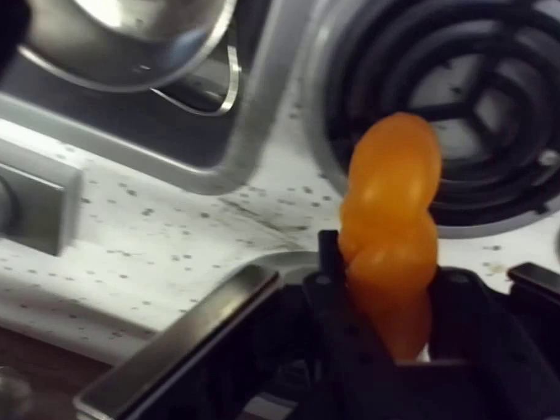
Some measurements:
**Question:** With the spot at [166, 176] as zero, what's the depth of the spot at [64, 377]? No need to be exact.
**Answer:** 0.09 m

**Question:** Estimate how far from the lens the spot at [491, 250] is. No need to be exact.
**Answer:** 0.23 m

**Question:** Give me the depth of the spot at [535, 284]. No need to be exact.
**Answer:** 0.12 m

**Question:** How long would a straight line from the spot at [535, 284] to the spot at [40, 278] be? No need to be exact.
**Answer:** 0.29 m

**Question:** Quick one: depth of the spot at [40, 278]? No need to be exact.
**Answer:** 0.30 m

